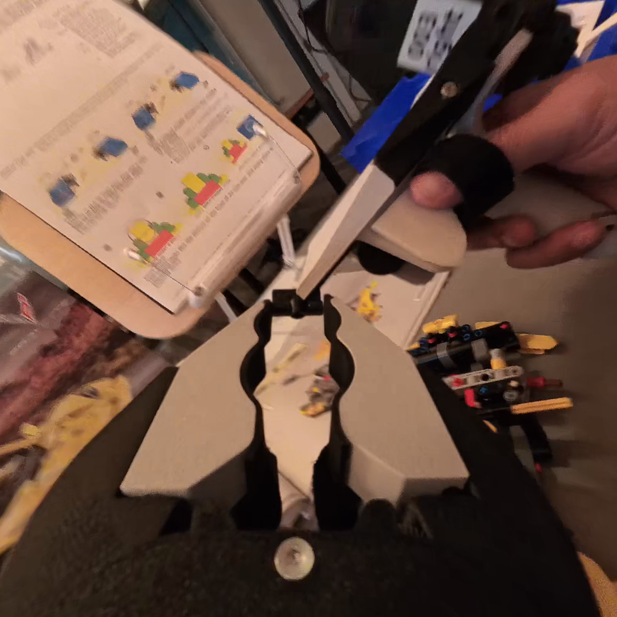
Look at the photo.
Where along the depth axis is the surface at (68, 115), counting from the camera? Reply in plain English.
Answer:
Maybe 38.9 cm.
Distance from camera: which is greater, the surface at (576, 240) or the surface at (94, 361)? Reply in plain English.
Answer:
My answer is the surface at (94, 361).
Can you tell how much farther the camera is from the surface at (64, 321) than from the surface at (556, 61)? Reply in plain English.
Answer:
Roughly 16.2 cm farther from the camera.
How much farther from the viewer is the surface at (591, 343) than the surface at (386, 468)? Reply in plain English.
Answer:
13.6 cm farther.
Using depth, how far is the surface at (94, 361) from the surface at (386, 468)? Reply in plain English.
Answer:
The distance is about 37.6 cm.
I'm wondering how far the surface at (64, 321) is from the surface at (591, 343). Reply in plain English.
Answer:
My estimate is 44.9 cm.
